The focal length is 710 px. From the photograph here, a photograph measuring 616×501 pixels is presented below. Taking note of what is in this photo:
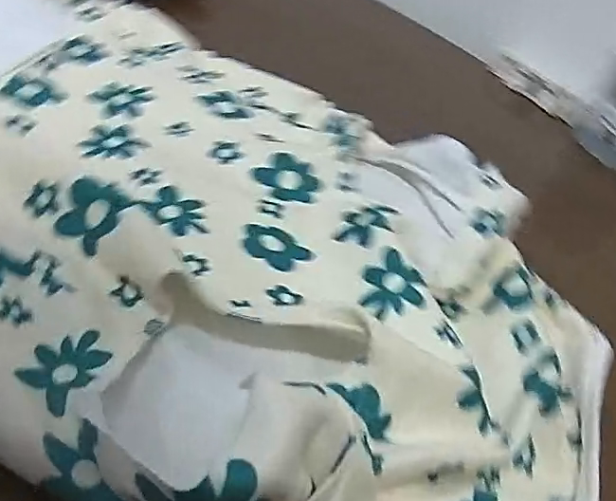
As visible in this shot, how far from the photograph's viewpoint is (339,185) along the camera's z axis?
34.4cm

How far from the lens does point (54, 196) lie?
26.0 cm

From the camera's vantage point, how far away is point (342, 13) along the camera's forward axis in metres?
0.67

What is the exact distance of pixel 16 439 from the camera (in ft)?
0.56

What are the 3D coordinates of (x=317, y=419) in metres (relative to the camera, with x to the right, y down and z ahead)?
(0.002, 0.039, 0.161)

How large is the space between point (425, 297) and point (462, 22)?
0.56 metres

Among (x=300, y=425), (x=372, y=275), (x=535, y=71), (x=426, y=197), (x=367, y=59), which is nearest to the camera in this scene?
(x=300, y=425)

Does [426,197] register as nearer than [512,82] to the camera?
Yes

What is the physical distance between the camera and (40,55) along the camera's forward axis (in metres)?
0.36

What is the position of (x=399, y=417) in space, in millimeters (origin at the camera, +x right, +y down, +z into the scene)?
(31, 54, 230)

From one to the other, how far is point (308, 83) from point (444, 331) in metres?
0.26

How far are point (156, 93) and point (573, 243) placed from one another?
0.896 feet

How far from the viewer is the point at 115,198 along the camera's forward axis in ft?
0.84

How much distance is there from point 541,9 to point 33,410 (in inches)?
26.66

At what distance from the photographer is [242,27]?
53.2 cm

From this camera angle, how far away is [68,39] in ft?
1.25

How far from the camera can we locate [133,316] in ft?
0.76

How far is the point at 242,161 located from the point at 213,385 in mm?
144

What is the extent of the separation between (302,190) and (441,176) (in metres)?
0.08

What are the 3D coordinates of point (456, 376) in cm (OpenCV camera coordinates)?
(5.3, 4.3, 24.4)

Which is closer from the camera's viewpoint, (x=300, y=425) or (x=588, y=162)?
(x=300, y=425)

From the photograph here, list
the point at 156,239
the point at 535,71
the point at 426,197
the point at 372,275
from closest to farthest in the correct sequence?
the point at 156,239 < the point at 372,275 < the point at 426,197 < the point at 535,71
